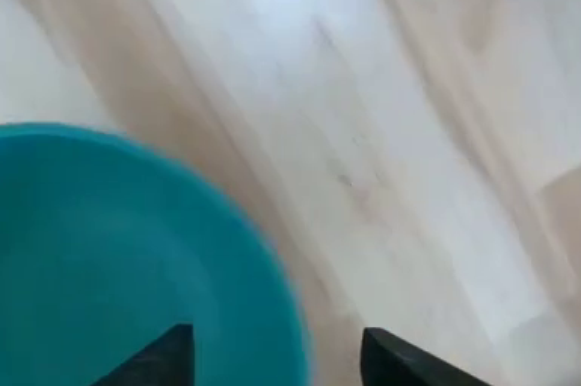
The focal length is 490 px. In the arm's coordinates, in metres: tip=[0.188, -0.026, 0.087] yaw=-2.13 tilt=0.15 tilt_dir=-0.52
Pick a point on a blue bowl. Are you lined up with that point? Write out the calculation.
Blue bowl: at (39, 243)
Going straight down, the gripper lands at: (261, 255)
Gap right in the picture ≈ -0.088 m
Gap up in the picture ≈ 0.009 m
Picture right, in the arm's axes = (cos(yaw), sin(yaw)) = (cos(-2.13), sin(-2.13)) = (-0.531, -0.848)
Picture up, in the arm's axes = (-sin(yaw), cos(yaw)) = (0.848, -0.531)
Move = gap right * picture right + gap up * picture up = -0.088 * (-0.531, -0.848) + 0.009 * (0.848, -0.531) = (0.054, 0.070) m
Target = tip + move = (0.188, -0.026) + (0.054, 0.070) = (0.242, 0.044) m
Distance to move = sqrt(0.054^2 + 0.070^2) = 0.088 m
Lined up (within 0.02 m)? 0.088 >= 0.02, so no
